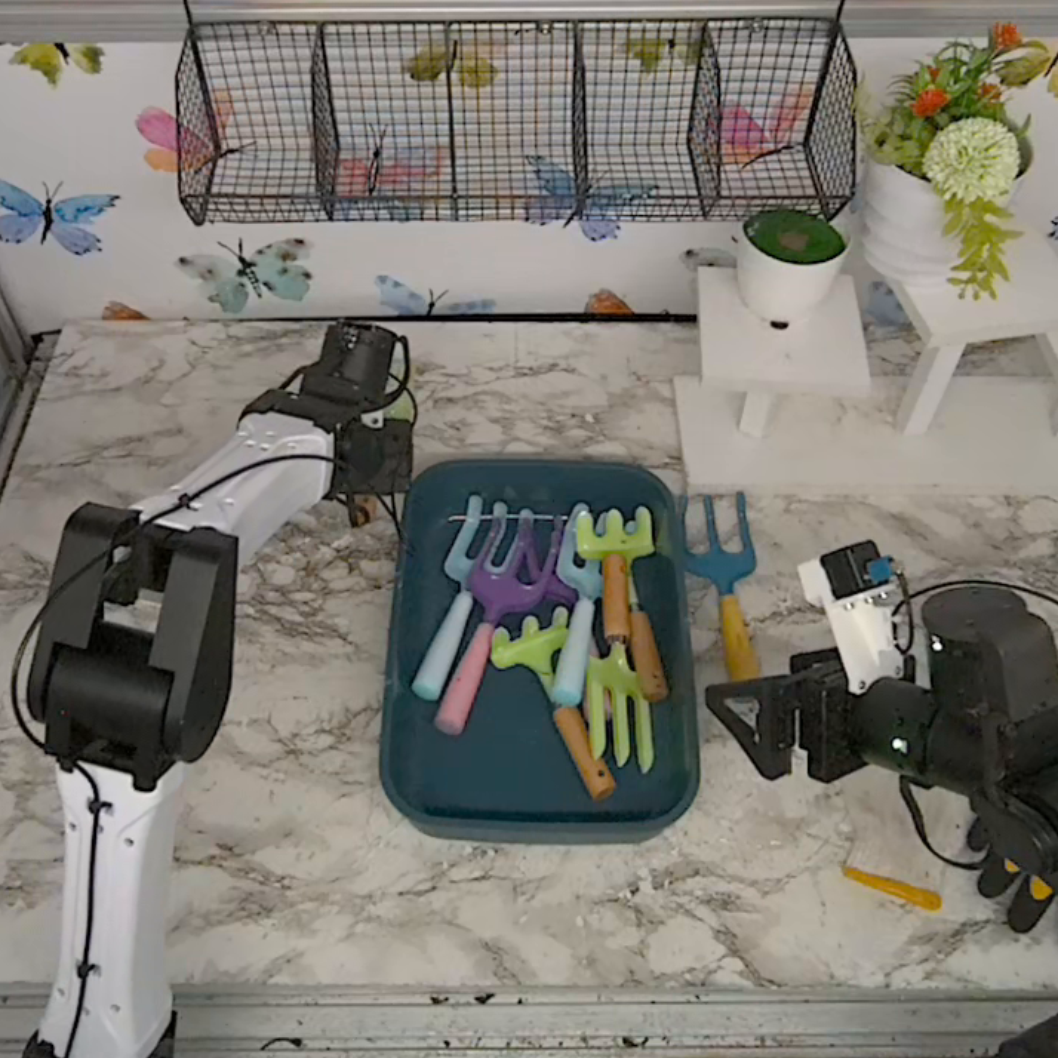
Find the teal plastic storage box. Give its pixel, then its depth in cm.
(571, 717), 92.3 cm
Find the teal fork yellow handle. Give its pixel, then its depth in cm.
(737, 637), 98.4 cm
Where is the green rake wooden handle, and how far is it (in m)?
(608, 537), 1.045 m
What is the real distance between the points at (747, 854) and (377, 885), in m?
0.29
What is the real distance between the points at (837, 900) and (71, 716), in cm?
59.7
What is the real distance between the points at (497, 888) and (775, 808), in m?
0.23
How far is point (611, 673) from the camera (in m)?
0.95
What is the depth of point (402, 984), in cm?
82.3
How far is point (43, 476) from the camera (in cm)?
112.4
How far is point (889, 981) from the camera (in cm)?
82.4
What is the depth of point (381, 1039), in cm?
82.1
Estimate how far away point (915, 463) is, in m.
1.11
